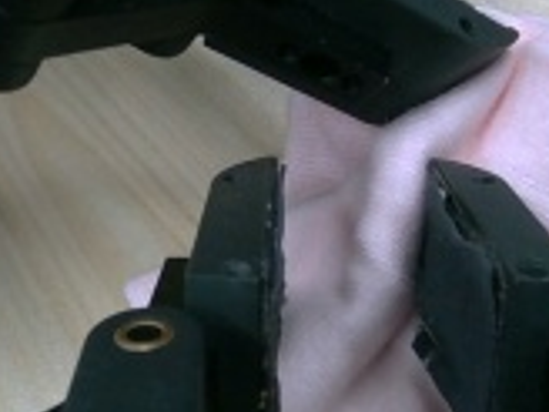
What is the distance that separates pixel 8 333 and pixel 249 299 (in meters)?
0.095

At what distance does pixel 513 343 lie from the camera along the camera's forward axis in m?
0.067

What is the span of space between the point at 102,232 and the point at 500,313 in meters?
0.101

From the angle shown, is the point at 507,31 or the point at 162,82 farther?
the point at 162,82

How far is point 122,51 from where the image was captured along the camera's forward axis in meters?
0.170

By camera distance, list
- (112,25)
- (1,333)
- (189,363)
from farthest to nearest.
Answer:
1. (1,333)
2. (112,25)
3. (189,363)

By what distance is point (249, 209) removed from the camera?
0.081 metres

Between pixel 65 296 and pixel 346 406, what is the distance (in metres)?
0.077

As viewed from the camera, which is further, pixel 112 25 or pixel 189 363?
pixel 112 25

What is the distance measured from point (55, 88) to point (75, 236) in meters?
0.040

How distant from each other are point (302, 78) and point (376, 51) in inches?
0.43

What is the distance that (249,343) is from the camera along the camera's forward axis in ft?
0.223

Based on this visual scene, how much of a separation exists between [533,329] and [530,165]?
3.0 cm

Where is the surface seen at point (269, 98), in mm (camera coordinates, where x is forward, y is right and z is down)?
(153, -1, -23)

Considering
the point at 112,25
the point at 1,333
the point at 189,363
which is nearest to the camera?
the point at 189,363

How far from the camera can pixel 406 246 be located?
8.9 cm

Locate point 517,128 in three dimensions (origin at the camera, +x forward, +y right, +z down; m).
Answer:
(0.091, 0.031, -0.010)

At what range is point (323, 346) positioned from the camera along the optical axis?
0.087m

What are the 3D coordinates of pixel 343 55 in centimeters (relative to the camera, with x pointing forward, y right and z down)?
(9.7, 0.9, -2.0)

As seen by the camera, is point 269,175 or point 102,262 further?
point 102,262

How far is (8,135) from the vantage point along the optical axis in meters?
0.169

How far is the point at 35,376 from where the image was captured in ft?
0.463

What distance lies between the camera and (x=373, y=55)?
0.098m
